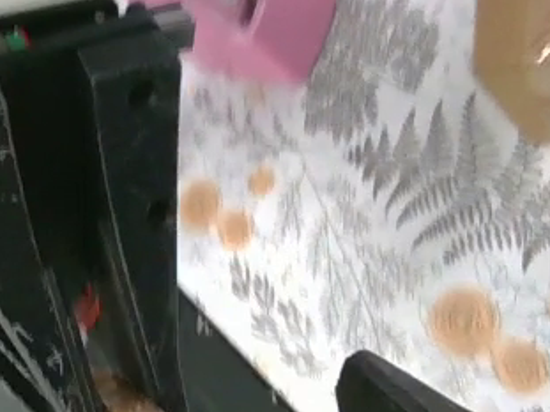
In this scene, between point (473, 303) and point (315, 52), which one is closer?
point (473, 303)

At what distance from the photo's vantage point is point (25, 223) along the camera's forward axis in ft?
0.569

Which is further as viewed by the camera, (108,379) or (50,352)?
(108,379)

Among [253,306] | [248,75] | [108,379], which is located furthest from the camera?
[248,75]

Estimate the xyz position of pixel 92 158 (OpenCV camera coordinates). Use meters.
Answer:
(-0.045, -0.012, 0.184)

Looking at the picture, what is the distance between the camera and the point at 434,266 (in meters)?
0.486

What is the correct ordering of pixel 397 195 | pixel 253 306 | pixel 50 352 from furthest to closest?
pixel 253 306 → pixel 397 195 → pixel 50 352

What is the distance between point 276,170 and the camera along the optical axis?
0.559 meters

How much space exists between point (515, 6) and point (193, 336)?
313mm

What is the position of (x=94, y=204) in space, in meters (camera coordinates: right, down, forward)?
(-0.046, 0.000, 0.192)

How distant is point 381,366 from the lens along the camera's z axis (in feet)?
0.439

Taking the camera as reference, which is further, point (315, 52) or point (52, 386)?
point (315, 52)

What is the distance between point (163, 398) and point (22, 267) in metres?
0.053

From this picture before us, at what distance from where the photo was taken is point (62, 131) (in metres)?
0.187

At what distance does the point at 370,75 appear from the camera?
539mm

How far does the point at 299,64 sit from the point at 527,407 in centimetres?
26.9

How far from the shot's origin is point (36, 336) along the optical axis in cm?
17.9

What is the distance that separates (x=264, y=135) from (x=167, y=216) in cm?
38.0

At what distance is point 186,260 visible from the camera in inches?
22.85

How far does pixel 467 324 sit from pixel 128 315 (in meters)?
0.314

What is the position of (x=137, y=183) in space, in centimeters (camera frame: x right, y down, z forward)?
(-3.4, -0.6, 18.6)

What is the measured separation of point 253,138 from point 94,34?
1.317 ft

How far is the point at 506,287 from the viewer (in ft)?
1.517
